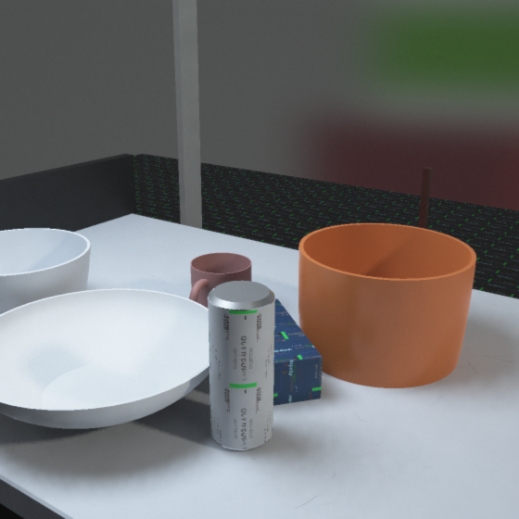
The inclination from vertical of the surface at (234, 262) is 0 degrees.
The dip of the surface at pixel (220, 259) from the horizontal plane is 90 degrees.
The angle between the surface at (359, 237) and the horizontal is 90 degrees.
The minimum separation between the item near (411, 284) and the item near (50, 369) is 9.0 cm.
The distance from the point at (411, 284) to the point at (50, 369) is 35.8 cm.
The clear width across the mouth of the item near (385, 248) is 17.1 cm.
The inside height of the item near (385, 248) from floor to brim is 11.2 cm.
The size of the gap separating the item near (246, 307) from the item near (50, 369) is 0.4 cm.
